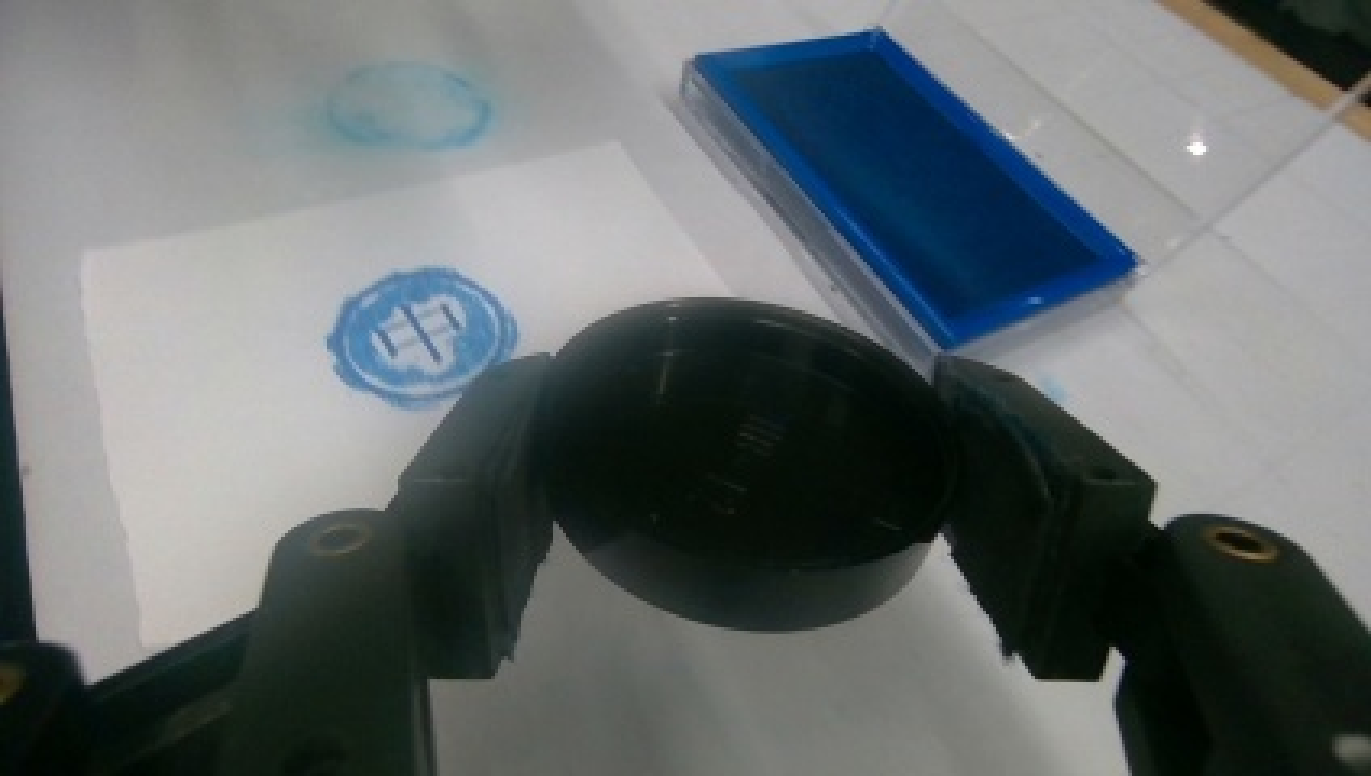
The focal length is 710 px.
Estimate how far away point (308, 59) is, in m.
0.224
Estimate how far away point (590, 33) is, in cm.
26.0
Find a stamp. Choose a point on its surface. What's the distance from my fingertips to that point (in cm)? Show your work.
Where the fingertips would meet: pixel (739, 428), depth ≈ 11.2 cm
Stamp: pixel (425, 331), depth ≈ 17.1 cm
Forward = object depth - fingertip depth = 17.1 - 11.2 = 5.9 cm
Right of the fingertips ≈ -7.2 cm
Down from the fingertips ≈ -2.0 cm
Distance = sqrt(forward^2 + right^2 + down^2) = sqrt(5.9^2 + (-7.2)^2 + (-2.0)^2) = 9.5 cm
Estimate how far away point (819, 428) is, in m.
0.090
